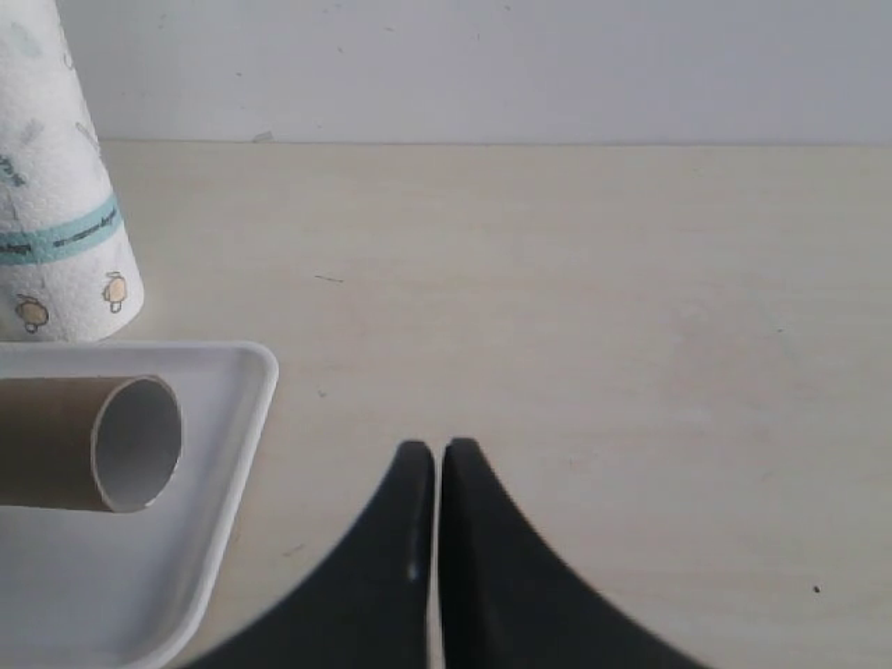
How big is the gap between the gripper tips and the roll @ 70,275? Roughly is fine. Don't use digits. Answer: Thirty-five centimetres.
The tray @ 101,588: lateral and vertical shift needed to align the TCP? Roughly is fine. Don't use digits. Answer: Fourteen centimetres to the left, then fourteen centimetres down.
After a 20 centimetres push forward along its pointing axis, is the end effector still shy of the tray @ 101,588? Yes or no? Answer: No.
